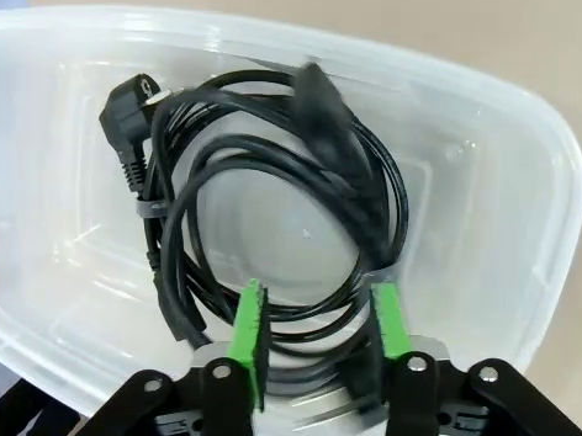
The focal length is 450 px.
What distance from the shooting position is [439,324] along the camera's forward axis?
0.277 metres

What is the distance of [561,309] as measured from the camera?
0.255 meters

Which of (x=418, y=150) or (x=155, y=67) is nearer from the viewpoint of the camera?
(x=418, y=150)

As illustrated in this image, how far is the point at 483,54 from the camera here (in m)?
0.227

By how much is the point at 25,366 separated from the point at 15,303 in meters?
0.059

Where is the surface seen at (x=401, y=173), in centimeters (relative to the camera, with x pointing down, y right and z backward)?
(-2.6, 6.4, -25.3)

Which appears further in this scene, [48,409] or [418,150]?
[48,409]

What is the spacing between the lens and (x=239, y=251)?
0.293 metres

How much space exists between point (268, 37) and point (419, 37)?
12.5 centimetres

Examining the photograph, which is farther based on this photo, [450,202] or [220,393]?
[450,202]

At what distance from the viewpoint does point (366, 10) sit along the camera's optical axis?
0.236 metres

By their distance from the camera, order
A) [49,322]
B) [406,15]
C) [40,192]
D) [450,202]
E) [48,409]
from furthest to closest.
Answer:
1. [48,409]
2. [40,192]
3. [49,322]
4. [450,202]
5. [406,15]

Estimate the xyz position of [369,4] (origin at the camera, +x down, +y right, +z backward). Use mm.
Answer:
(-123, 44, -235)

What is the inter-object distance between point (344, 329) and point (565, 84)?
0.670ft

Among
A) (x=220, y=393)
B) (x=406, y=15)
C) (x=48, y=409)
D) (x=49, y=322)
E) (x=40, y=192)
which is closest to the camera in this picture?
(x=220, y=393)

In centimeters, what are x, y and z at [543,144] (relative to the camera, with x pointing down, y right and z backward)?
(-2.5, 8.6, -13.4)

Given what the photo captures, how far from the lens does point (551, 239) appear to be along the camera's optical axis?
14.0 cm

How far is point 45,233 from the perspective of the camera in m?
0.311

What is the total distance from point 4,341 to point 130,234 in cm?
12.1

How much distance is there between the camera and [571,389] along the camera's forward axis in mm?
269

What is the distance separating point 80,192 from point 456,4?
287 millimetres

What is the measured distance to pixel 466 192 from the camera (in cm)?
25.0

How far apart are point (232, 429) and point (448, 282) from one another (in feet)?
0.703
